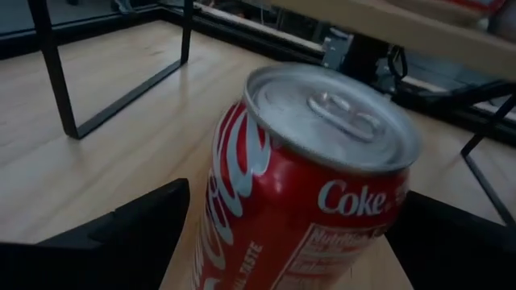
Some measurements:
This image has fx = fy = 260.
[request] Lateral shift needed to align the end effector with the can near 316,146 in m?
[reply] 0.004 to the right
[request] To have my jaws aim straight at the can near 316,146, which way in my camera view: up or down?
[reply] up
